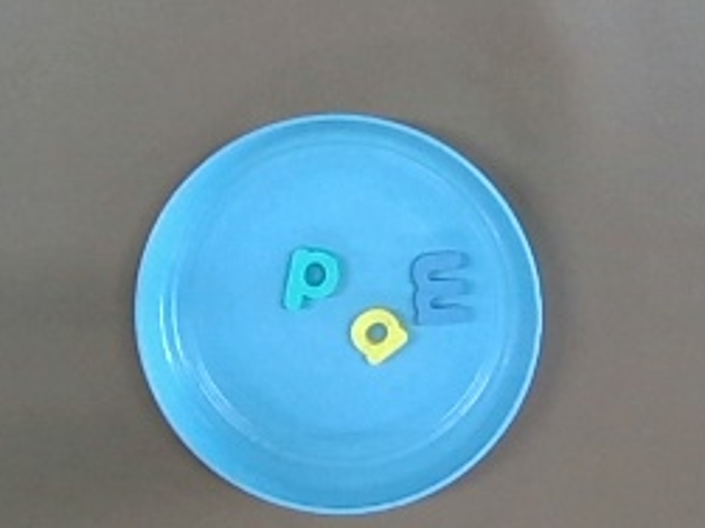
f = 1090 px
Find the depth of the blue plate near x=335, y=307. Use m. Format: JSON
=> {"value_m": 0.547}
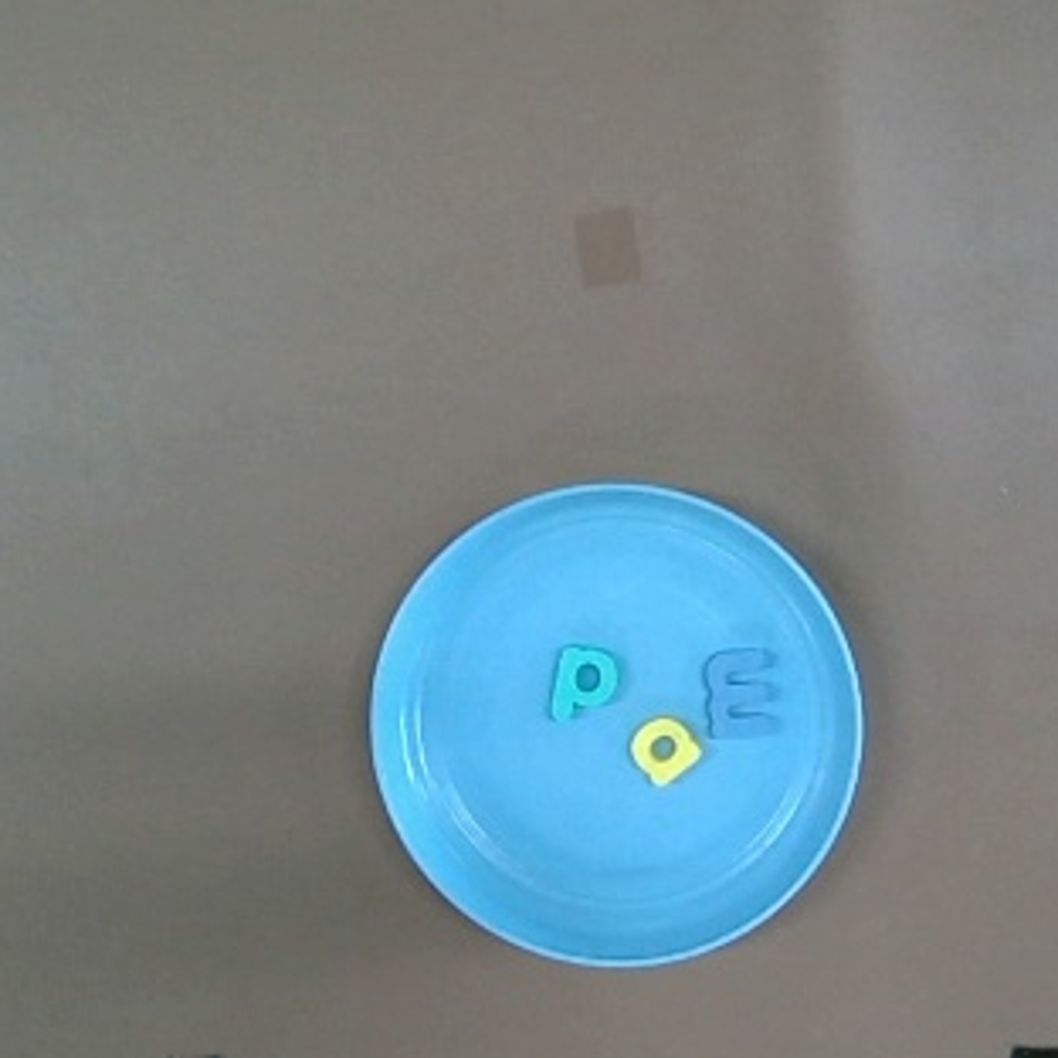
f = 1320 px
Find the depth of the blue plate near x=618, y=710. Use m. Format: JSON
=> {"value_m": 0.546}
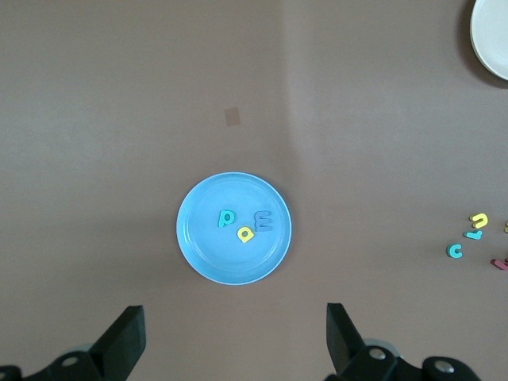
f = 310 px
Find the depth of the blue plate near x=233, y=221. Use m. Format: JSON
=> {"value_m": 0.546}
